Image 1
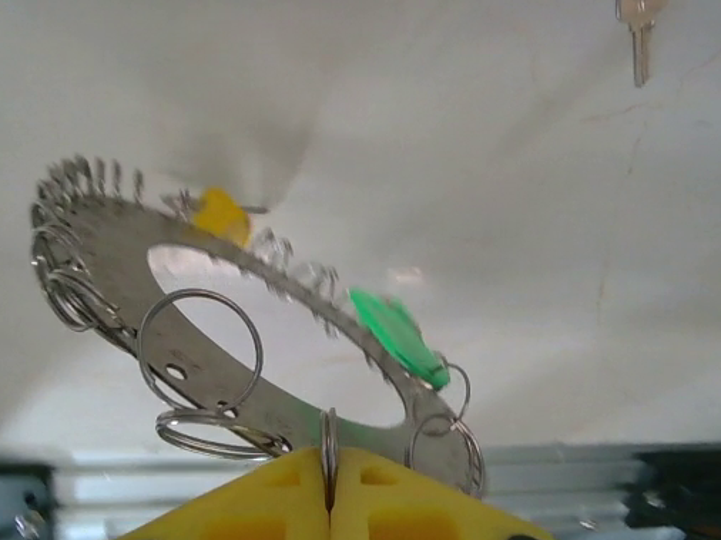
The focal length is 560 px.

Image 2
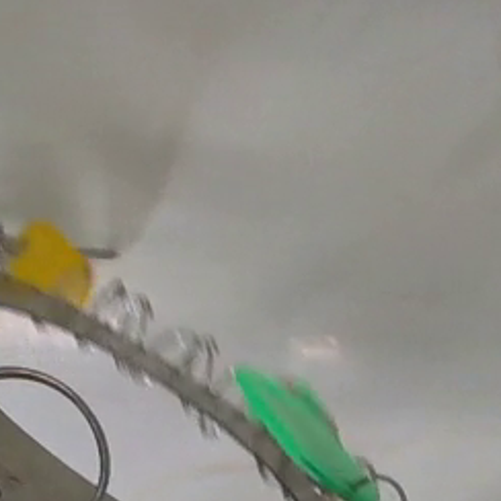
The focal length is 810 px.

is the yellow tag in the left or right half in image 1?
left

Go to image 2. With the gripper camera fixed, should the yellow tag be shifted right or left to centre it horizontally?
right

